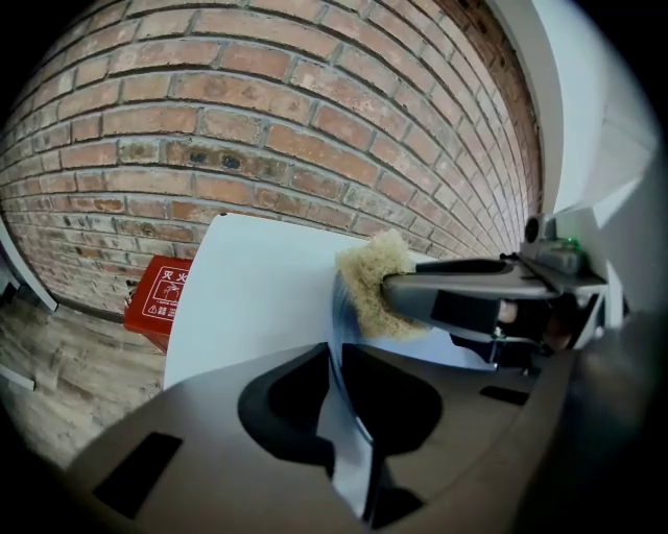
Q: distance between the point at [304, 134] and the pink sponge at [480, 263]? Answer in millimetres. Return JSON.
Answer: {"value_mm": null}
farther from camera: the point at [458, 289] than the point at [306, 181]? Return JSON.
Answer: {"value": false}
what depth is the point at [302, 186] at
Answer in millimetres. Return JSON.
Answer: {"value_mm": 300}
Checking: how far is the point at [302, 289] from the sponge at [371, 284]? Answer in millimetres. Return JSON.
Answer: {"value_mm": 72}
